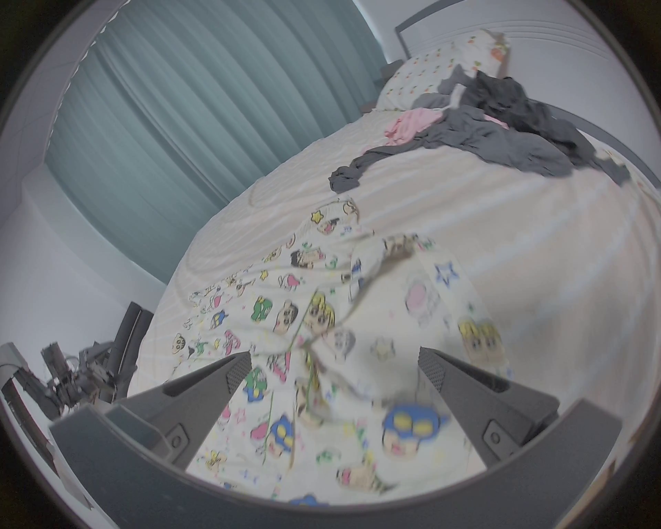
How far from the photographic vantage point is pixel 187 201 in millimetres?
1296

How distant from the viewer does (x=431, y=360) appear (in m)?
0.079

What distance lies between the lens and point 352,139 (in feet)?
2.037

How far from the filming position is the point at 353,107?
1108mm

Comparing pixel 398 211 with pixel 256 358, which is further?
pixel 398 211

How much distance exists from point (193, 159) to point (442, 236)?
172.6 cm

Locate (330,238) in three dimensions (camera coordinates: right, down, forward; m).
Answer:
(0.000, -0.036, 0.246)

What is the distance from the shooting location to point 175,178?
1129mm

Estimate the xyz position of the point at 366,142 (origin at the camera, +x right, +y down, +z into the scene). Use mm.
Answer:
(121, -409, 516)

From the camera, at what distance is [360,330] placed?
0.179 metres

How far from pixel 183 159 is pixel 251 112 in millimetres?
676

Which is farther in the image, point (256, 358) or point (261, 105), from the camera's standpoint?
point (261, 105)

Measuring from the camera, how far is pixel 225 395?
2.44 inches

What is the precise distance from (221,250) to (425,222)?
0.647m

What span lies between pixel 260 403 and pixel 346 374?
124 millimetres

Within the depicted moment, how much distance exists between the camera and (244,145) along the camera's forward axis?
3.686 feet

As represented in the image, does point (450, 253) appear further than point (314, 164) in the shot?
No

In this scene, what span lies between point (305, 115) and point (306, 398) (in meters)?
1.530

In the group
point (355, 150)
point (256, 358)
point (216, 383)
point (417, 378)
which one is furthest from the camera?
point (355, 150)

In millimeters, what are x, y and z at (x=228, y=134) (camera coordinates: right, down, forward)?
(-763, -977, 1036)

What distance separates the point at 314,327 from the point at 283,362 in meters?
0.057

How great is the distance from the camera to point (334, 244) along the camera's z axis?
0.786 feet

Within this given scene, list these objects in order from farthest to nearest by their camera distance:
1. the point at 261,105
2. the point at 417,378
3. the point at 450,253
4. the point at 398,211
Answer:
the point at 261,105
the point at 398,211
the point at 450,253
the point at 417,378
